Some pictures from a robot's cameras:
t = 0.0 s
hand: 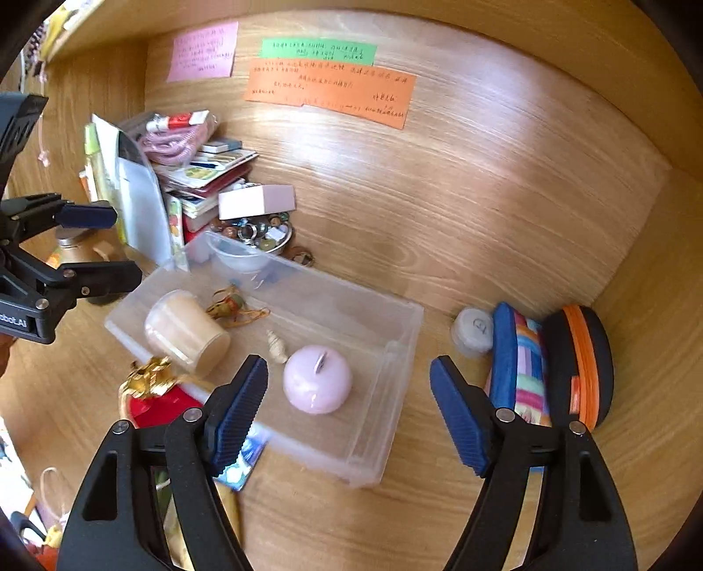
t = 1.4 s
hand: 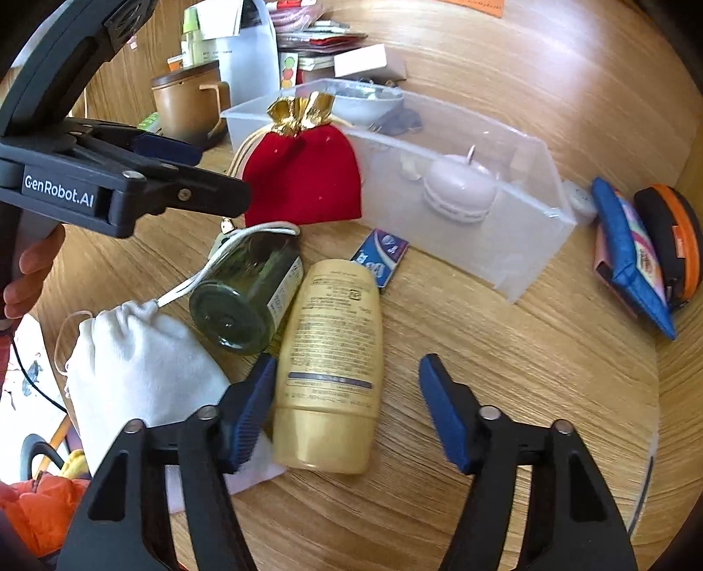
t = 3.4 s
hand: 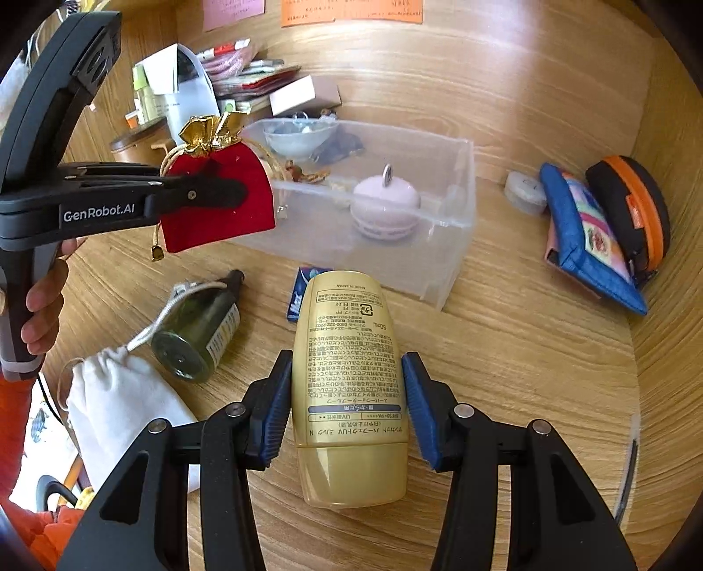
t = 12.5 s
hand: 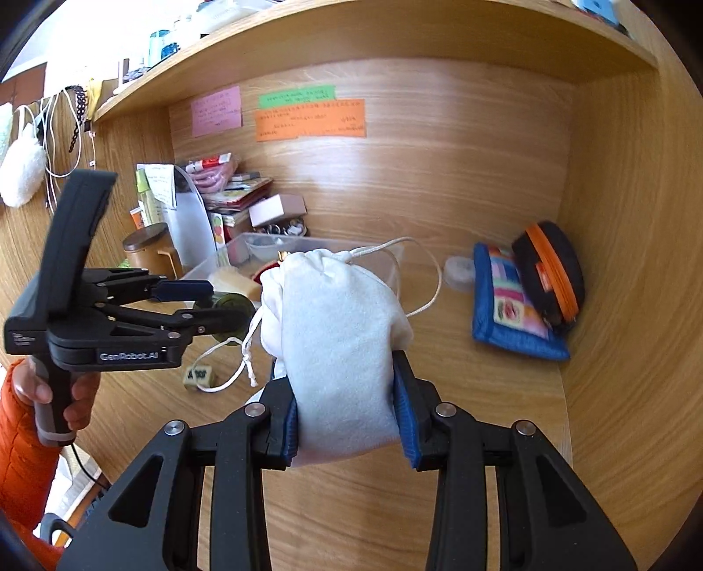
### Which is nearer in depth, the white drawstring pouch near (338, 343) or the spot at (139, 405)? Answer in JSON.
{"answer": "white drawstring pouch near (338, 343)"}

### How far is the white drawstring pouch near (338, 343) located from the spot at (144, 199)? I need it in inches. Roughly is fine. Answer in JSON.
{"answer_in": 20}

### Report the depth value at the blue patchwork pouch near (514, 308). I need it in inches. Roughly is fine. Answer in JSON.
{"answer_in": 10}

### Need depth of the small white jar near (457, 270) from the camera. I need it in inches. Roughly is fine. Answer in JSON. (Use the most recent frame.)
{"answer_in": 15}

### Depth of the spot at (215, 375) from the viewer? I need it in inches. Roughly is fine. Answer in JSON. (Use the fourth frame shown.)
{"answer_in": 11}

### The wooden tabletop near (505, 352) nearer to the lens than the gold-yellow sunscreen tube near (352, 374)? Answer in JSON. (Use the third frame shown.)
{"answer": false}

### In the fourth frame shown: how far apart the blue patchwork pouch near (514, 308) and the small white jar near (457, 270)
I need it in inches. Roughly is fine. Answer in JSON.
{"answer_in": 5}

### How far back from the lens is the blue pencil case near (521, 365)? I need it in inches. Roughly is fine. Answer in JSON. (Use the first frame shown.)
{"answer_in": 9}

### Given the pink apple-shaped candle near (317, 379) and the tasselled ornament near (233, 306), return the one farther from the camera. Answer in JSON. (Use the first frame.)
{"answer": "tasselled ornament"}

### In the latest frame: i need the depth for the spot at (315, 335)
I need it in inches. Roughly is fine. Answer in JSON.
{"answer_in": 4}

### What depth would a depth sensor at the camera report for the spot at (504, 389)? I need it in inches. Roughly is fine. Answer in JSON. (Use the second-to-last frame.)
{"answer_in": 6}

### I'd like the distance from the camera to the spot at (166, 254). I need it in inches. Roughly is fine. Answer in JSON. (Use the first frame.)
{"answer_in": 12}

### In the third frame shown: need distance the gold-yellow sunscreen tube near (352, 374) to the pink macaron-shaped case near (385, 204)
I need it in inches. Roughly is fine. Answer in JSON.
{"answer_in": 4}

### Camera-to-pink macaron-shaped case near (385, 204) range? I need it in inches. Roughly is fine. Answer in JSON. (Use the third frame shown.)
{"answer_in": 6}

